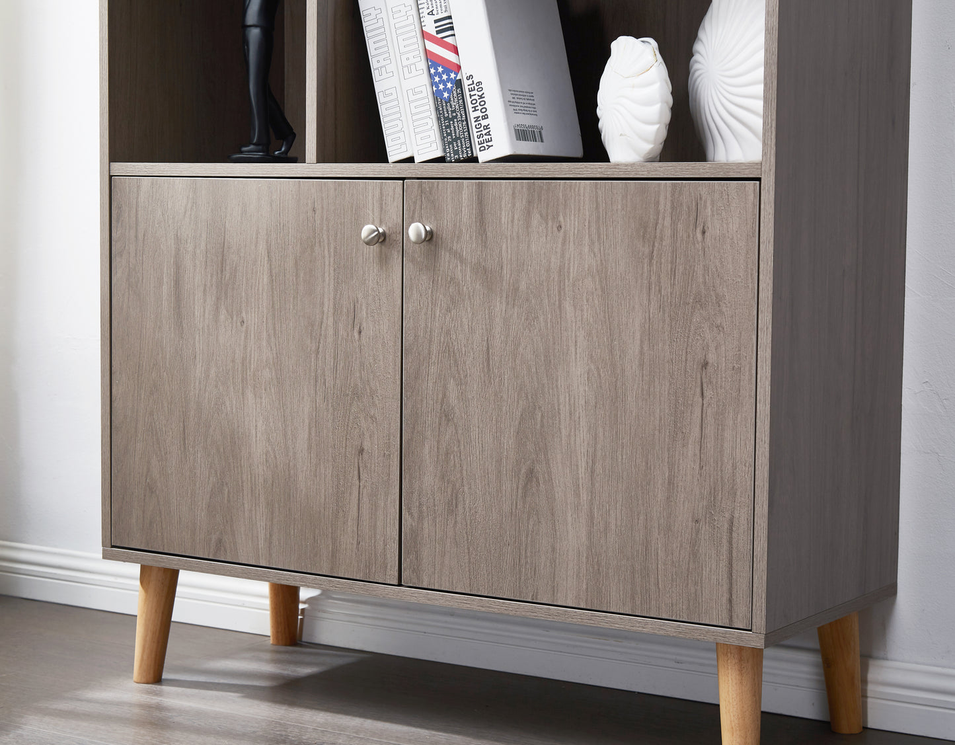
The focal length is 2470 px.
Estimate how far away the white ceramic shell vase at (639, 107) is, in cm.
244.1
